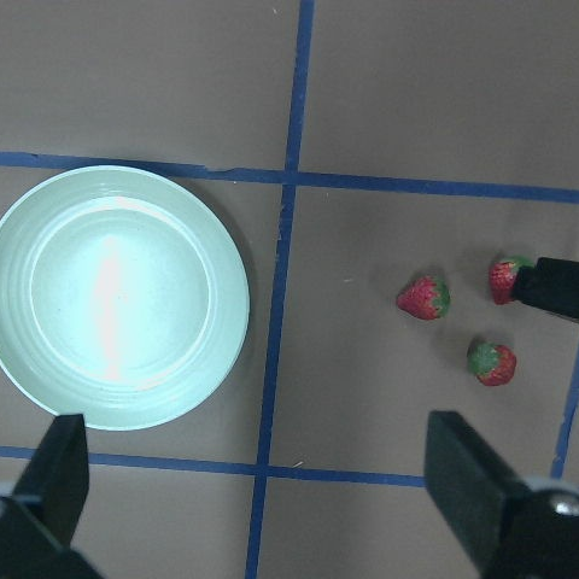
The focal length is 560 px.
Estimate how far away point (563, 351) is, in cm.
43.7
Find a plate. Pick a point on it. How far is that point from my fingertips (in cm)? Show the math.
Where the fingertips would meet: at (255, 424), depth ≈ 15.9 cm
Plate: at (113, 296), depth ≈ 43.0 cm
Forward = object depth − fingertip depth = 43.0 − 15.9 = 27.1 cm
Right of the fingertips ≈ -8.8 cm
Down from the fingertips ≈ -3.2 cm
Straight-line distance = √(forward² + right² + down²) = √(27.1² + (-8.8)² + (-3.2)²) = 28.7 cm
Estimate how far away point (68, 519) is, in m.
0.13
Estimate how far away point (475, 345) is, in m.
0.44
